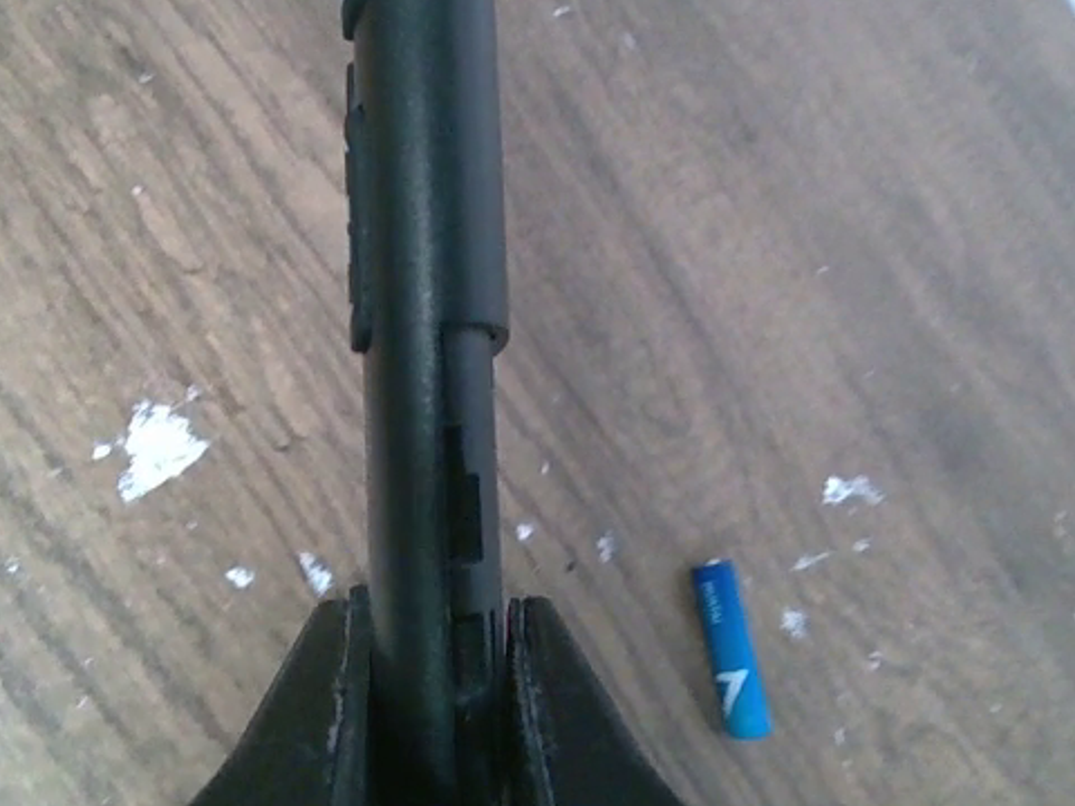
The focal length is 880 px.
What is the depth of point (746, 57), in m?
0.296
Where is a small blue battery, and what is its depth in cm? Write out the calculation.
Pixel: (717, 585)
Edges: (712, 560), (751, 737)
Apparent size = √((751 − 712)² + (737 − 560)²) = 181 px
Actual size ≈ 4.4 cm
Distance = focal length × actual size ÷ apparent size = 880 × 4.4 ÷ 181 = 21.4 cm
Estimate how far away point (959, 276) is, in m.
0.312
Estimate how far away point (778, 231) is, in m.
0.279
